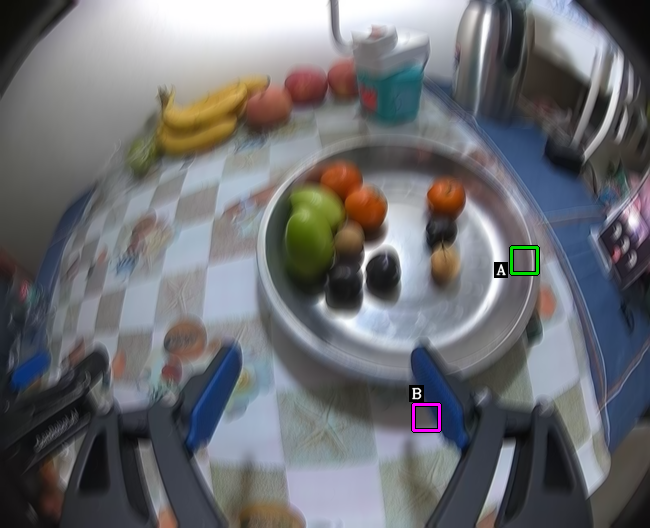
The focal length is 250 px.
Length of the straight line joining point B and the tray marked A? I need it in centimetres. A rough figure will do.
15 cm
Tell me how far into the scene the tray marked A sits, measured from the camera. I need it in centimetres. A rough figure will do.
16 cm
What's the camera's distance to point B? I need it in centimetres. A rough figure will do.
15 cm
